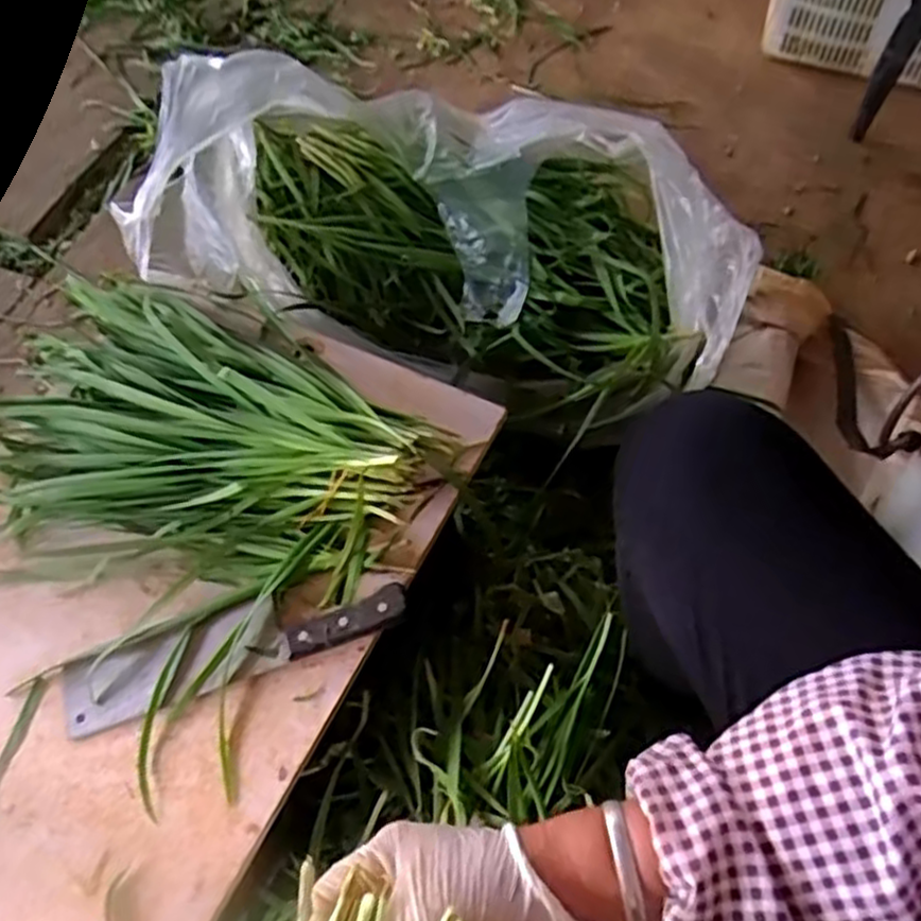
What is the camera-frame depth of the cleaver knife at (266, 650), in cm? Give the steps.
Opposite edges: (64, 705), (401, 584)
Physical size parallel to the image plane: about 27.8 cm
Apparent size = sqrt((401 - 64)^2 + (705 - 584)^2) = 358 px
Focal length: about 770 px
Depth = focal length * physical size / apparent size = 770 * 27.8 / 358 = 59.8 cm
